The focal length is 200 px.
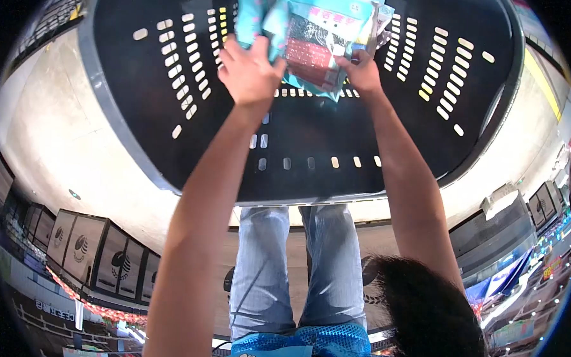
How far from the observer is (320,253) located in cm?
40.1

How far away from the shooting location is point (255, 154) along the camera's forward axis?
0.992 feet

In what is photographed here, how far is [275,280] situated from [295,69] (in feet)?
1.393

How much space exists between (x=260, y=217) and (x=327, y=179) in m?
0.180

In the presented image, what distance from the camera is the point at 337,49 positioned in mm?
277

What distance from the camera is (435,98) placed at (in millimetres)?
267

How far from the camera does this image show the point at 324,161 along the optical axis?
29.3cm

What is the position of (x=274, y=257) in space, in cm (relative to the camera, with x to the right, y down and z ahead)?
(-2.2, 15.6, 36.6)

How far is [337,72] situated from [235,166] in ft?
0.840

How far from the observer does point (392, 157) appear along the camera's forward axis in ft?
0.719

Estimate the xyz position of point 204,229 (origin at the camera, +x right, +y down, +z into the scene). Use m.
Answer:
(-0.073, 0.045, 0.161)

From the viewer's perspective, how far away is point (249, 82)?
226 mm

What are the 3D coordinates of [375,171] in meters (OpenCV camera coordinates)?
(0.140, -0.012, 0.282)

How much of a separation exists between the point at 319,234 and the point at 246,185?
236 mm

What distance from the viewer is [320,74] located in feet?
1.064

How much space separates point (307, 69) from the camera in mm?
332
